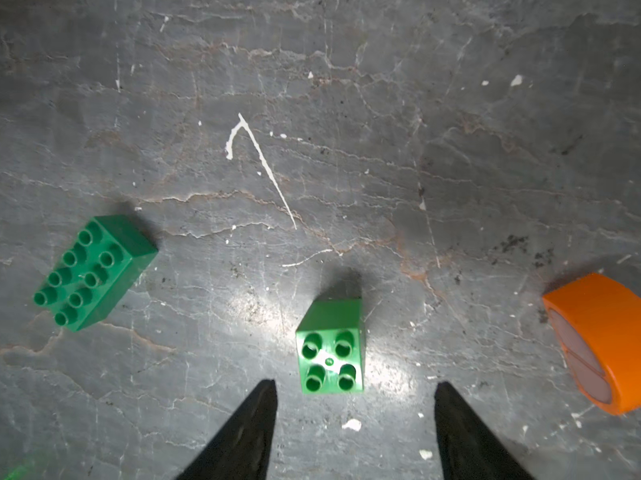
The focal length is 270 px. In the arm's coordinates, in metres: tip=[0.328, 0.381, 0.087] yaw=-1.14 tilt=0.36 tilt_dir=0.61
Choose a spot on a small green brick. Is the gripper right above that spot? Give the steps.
Small green brick: at (329, 347)
Going straight down, the gripper lands at: (365, 342)
Gap right in the picture ~ -0.018 m
Gap up in the picture ~ -0.003 m
Picture right, in the arm's axes = (cos(yaw), sin(yaw)) = (cos(-1.14), sin(-1.14)) = (0.418, -0.909)
Picture up, in the arm's axes = (-sin(yaw), cos(yaw)) = (0.909, 0.418)
Move = gap right * picture right + gap up * picture up = -0.018 * (0.418, -0.909) + (-0.003) * (0.909, 0.418) = (-0.010, 0.015) m
Target = tip + move = (0.328, 0.381) + (-0.010, 0.015) = (0.318, 0.396) m
Length of the move = sqrt((-0.010)**2 + 0.015**2) = 0.018 m
Lined up (within 0.02 m)? 0.018 < 0.02, so yes
